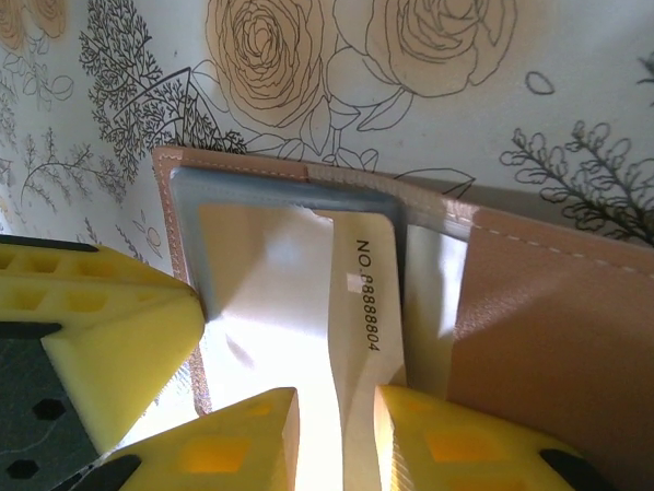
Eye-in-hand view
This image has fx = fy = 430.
**Question:** Can you tell me whether the pale tan card at [363, 299] or the spot at [156, 24] is closer to the camera?
**Answer:** pale tan card at [363, 299]

**Question:** I need to know: is the spot at [80, 337] over 8.3 inches from the camera?
**Answer:** No

**Question:** Need depth of the spot at [304, 195] from the camera. In inches, please. Round it. Leave out the unit.
**Answer:** 4

